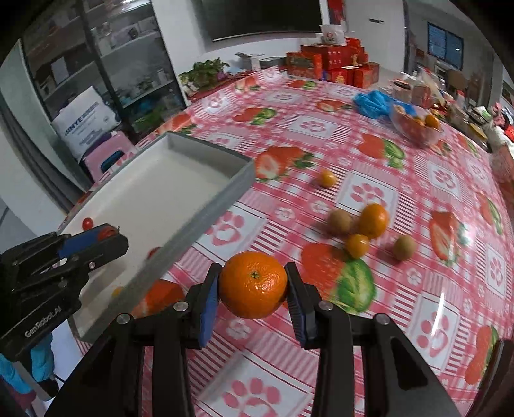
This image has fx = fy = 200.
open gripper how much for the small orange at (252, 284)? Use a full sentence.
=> In reality, the small orange at (252, 284) is 3.6cm wide.
